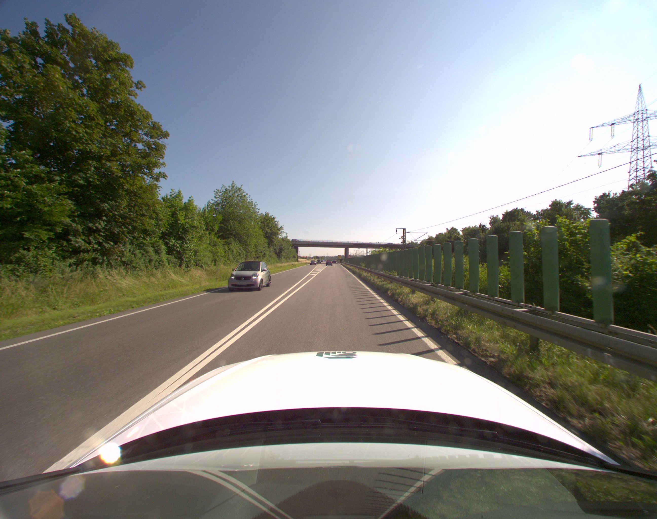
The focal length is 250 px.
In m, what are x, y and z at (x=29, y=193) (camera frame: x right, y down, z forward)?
(-11.15, -2.35, 9.03)

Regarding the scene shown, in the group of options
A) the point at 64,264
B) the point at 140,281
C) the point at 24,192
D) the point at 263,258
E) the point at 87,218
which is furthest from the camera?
the point at 263,258

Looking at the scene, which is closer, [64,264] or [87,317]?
[87,317]

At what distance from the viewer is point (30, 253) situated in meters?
8.71

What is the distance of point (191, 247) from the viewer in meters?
17.6

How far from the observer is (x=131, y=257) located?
12.9 m

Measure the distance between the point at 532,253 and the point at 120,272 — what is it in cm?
1678

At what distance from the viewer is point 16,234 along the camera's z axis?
8285 mm

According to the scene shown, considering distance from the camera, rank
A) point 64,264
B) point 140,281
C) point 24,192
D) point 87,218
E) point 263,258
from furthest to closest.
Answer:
point 263,258 > point 140,281 > point 87,218 > point 64,264 > point 24,192

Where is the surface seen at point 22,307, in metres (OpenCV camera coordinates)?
(-9.06, 1.43, 7.17)

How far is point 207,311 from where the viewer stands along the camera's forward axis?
25.5ft

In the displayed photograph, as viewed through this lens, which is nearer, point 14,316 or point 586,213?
point 14,316

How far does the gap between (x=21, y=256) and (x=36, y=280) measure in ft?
3.13

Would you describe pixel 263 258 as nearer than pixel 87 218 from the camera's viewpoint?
No

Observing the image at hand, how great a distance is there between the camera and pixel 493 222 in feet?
205

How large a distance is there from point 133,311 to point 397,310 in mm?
8272

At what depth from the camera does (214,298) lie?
1042 cm

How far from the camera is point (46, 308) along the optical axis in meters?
7.67

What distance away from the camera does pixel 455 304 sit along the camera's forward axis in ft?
18.4

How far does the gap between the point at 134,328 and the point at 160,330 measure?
2.74 feet

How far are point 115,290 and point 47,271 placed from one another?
208 centimetres

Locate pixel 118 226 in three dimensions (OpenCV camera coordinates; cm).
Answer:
(-1031, -147, 1179)

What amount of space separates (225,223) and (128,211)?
21.4 meters
